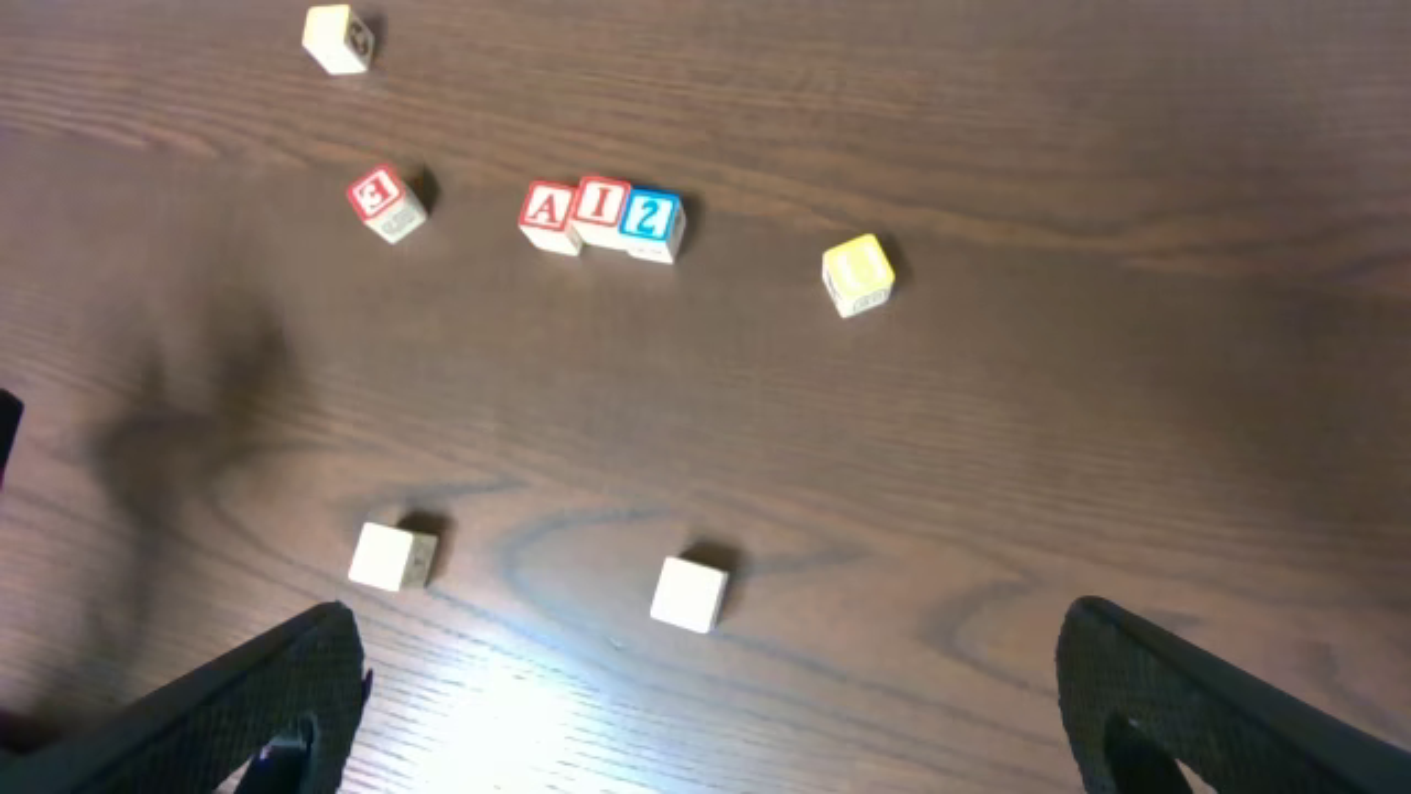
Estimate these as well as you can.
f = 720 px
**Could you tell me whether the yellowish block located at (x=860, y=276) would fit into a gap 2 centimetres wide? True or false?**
False

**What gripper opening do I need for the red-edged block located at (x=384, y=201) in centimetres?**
3.4

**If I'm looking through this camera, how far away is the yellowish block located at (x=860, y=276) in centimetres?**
38.0

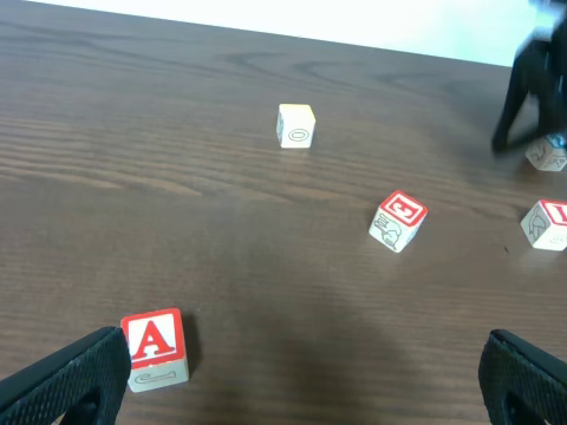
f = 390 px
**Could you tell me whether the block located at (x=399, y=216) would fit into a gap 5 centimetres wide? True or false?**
True

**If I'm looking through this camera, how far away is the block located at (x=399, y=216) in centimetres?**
28.6

